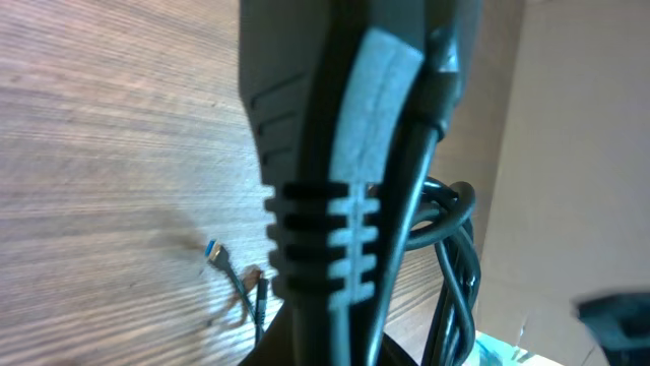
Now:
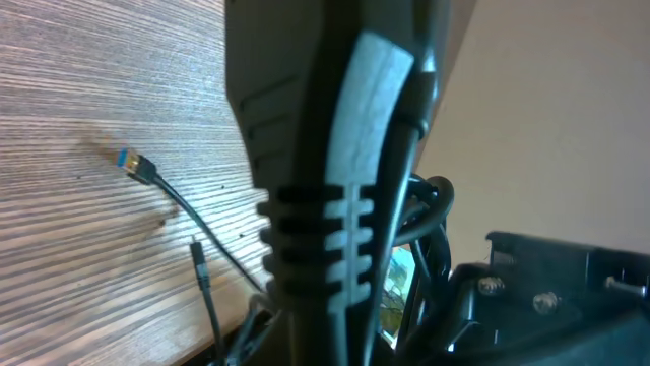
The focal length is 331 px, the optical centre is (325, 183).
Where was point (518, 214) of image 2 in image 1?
[625, 284]
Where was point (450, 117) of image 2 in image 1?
[512, 181]
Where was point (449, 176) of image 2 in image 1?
[524, 245]
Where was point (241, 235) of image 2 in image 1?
hidden
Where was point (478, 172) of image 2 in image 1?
[559, 238]
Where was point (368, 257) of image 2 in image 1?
on the gripper
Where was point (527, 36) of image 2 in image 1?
[579, 89]
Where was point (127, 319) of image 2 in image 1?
out of view
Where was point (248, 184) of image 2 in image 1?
hidden
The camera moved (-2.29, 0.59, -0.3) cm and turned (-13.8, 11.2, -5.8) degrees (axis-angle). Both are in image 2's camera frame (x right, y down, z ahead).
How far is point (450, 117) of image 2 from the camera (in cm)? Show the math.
In image 1: (512, 181)
Lens distortion: small
With the camera's turn undone = (512, 181) rotated by (13.8, -11.2, 5.8) degrees = (441, 118)
Parallax in x = 441 − 450 = -9 px, too small to triangulate
Depth by eye ≈ 79.7 cm
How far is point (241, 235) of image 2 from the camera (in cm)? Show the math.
In image 1: hidden, so can't triangulate
Depth by eye ≈ 35.0 cm
